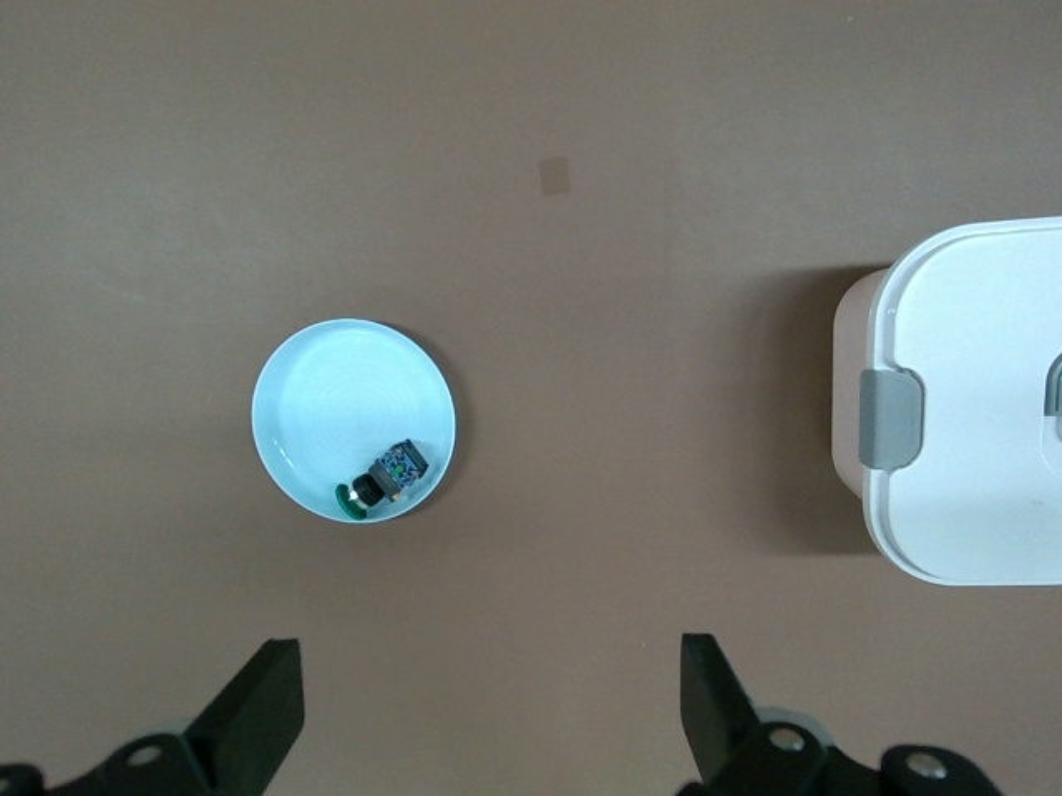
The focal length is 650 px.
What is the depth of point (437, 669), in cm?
62.3
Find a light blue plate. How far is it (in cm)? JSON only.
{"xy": [349, 388], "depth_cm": 58.0}
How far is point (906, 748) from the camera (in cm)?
9.8
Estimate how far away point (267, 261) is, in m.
0.569
